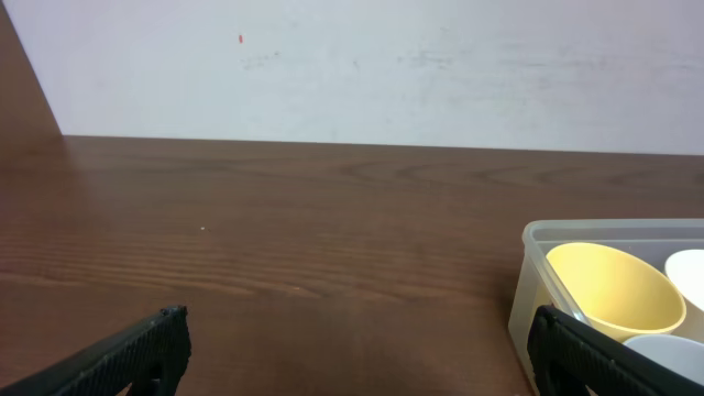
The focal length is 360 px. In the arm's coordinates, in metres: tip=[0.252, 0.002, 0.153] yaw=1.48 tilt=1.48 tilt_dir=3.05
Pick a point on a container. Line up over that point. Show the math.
Container: pixel (649, 238)
Spot straight below the gripper: below the image
Offset right in the image ~ 0.223 m
Offset up in the image ~ 0.147 m
Image right, in the arm's axes = (cos(yaw), sin(yaw)) = (cos(1.48), sin(1.48)) = (0.091, 0.996)
Image up, in the arm's axes = (-sin(yaw), cos(yaw)) = (-0.996, 0.091)
Move = offset right * image right + offset up * image up = 0.223 * (0.091, 0.996) + 0.147 * (-0.996, 0.091) = (-0.126, 0.235) m
Target = tip + move = (0.252, 0.002) + (-0.126, 0.235) = (0.126, 0.237) m
Distance to move = sqrt((-0.126)**2 + 0.235**2) = 0.267 m
Lined up before moving (within 0.02 m)? 0.267 >= 0.02, so no
